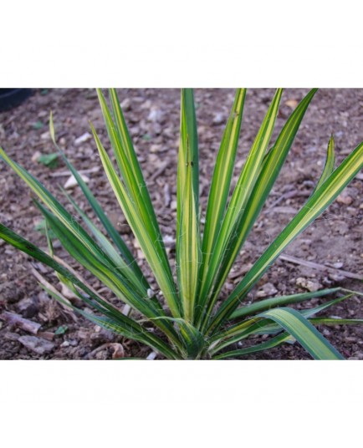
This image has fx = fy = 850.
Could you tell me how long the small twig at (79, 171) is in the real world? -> 8.4 centimeters.
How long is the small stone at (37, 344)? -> 4.6 centimeters.
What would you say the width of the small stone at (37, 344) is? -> 1.9 centimeters.
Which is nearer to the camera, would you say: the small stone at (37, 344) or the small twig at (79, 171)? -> The small stone.
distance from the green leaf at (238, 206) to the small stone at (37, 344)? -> 33.8 centimeters.
